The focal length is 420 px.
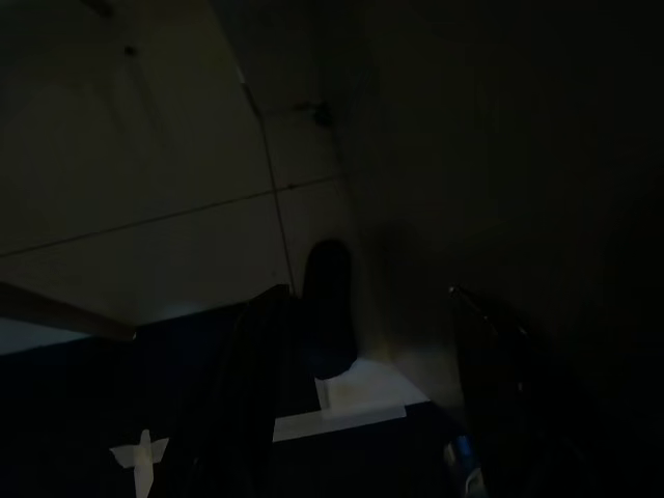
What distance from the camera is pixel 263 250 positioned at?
0.715 m

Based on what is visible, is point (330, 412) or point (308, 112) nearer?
point (330, 412)

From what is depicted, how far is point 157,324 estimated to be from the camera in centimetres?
70.2

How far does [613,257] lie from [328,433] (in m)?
0.639

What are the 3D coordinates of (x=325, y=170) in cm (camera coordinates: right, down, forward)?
(-1.9, -13.2, 73.7)

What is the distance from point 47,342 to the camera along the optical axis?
711 mm

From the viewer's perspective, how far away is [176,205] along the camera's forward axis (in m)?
0.748

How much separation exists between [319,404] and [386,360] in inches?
4.89

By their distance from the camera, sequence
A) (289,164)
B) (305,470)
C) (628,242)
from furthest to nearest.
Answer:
(289,164) > (305,470) > (628,242)

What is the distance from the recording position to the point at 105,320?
63.7cm

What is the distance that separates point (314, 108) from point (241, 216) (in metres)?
0.237

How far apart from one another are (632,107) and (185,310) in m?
0.716

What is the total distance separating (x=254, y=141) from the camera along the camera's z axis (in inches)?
30.01

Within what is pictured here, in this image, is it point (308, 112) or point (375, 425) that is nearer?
point (375, 425)

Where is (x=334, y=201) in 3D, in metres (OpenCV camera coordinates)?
(-0.002, -0.076, 0.723)

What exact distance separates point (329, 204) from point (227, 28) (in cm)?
30.4

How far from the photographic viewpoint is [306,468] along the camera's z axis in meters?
0.630

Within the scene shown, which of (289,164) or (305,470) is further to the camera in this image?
(289,164)

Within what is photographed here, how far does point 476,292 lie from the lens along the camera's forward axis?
0.407 ft

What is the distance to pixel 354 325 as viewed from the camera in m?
0.670

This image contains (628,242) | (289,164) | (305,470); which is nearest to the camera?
(628,242)

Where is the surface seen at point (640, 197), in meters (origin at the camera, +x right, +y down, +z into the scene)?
(0.051, -0.008, 0.070)
